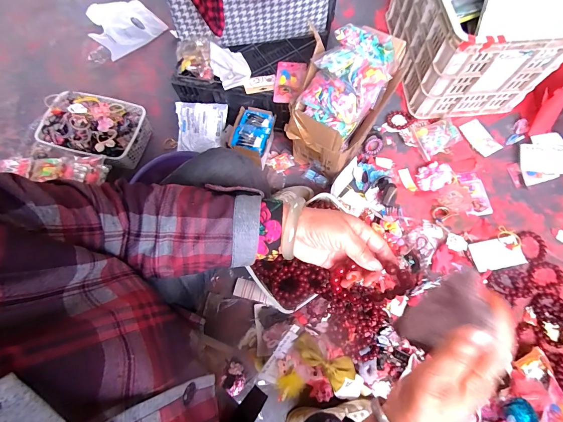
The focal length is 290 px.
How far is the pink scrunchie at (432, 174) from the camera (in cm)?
86.8
